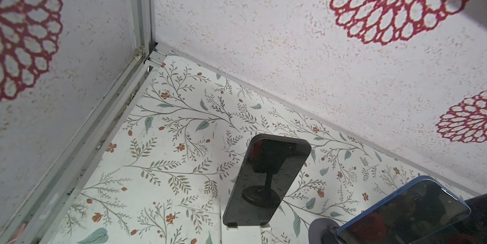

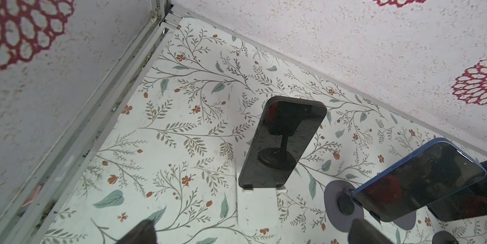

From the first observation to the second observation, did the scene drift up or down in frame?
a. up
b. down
a
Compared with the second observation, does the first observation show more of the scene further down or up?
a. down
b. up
b
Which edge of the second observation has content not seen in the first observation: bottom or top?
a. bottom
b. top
a
